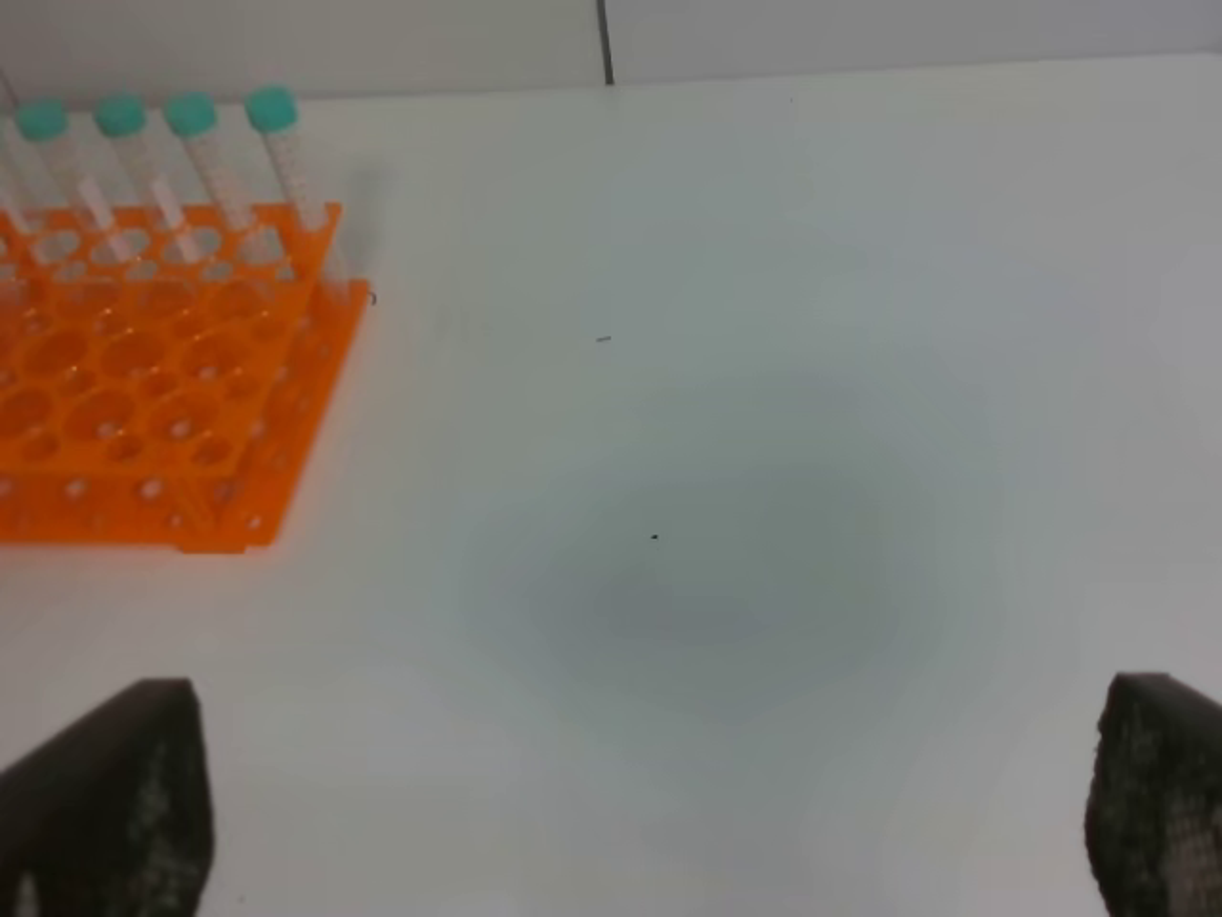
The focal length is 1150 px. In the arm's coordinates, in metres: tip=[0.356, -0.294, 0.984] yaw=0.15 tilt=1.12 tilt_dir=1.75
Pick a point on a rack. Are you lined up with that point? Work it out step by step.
Rack: at (144, 411)
Going straight down, the gripper lands: below the image
Gap right in the image: about -0.205 m
Gap up in the image: about 0.271 m
Image right, in the arm's axes = (cos(yaw), sin(yaw)) = (cos(0.15), sin(0.15)) = (0.989, 0.149)
Image up, in the arm's axes = (-sin(yaw), cos(yaw)) = (-0.149, 0.989)
Move = gap right * image right + gap up * image up = -0.205 * (0.989, 0.149) + 0.271 * (-0.149, 0.989) = (-0.243, 0.237) m
Target = tip + move = (0.356, -0.294) + (-0.243, 0.237) = (0.113, -0.057) m
Distance to move = sqrt((-0.243)^2 + 0.237^2) = 0.339 m
Lined up (within 0.02 m)? 0.339 >= 0.02, so no
